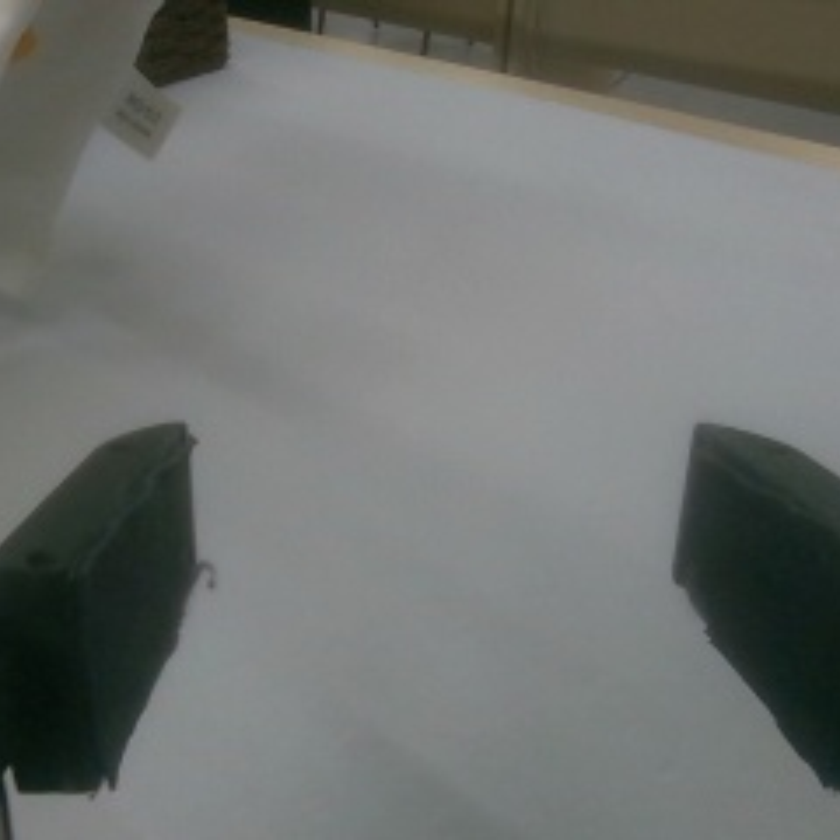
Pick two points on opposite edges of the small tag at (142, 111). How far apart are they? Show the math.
True size ≈ 2.0 cm
Opposite edges: (122, 142), (155, 92)
Size in the image = √((155 − 122)² + (142 − 92)²) = 60 px
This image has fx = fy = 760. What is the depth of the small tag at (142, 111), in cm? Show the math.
Distance = focal length × true size / size in the image = 760 × 2.0 / 60 = 25.3 cm
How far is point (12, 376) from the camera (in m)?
0.241
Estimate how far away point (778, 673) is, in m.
0.077
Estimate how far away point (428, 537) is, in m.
0.189
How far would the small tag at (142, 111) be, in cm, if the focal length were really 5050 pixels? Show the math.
Distance = focal length × true size / size in the image = 5050 × 2.0 / 60 = 168.3 cm
